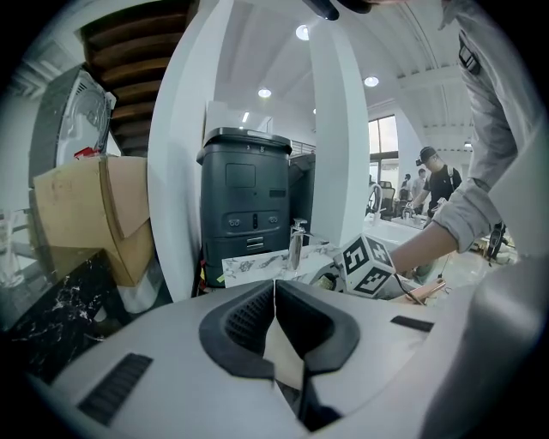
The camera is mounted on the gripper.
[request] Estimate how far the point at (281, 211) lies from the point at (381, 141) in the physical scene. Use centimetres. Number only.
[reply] 605.6
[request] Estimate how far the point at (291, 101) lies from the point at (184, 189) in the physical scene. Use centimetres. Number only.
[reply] 581.6
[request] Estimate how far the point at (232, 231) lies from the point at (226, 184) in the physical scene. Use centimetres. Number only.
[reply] 25.2
